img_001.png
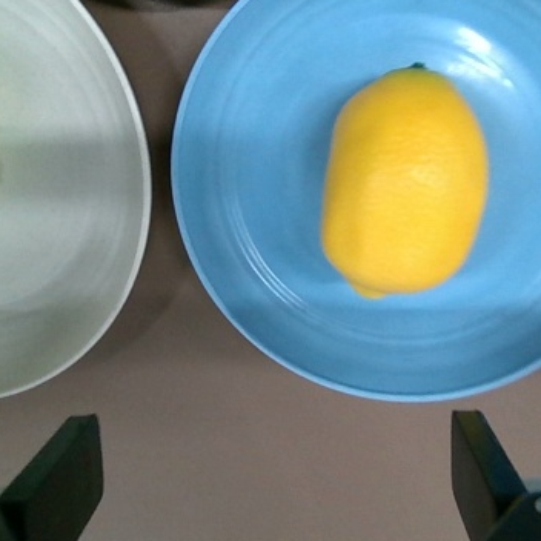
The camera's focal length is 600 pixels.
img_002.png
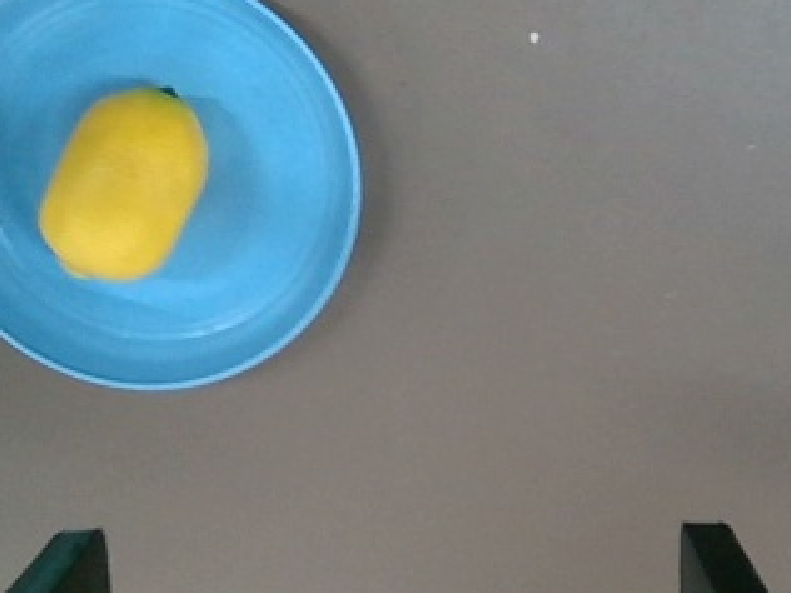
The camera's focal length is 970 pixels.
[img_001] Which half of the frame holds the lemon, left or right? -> right
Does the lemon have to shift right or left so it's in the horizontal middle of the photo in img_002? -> right
